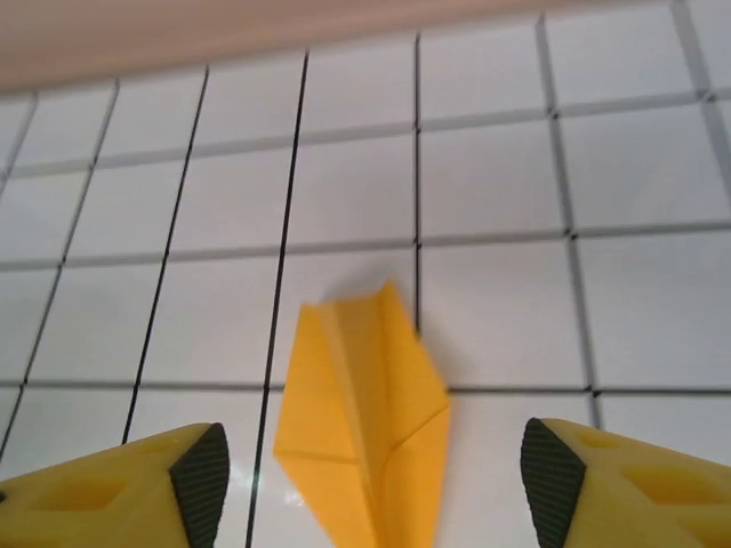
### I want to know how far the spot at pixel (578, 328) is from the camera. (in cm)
27 cm, roughly.

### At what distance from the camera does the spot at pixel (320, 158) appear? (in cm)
Roughly 36 cm.

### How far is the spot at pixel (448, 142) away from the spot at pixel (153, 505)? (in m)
Straight line: 0.32 m.

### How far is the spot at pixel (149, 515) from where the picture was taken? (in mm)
63 mm or so.

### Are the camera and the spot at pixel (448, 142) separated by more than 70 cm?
no

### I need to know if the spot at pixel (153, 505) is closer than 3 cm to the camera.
no

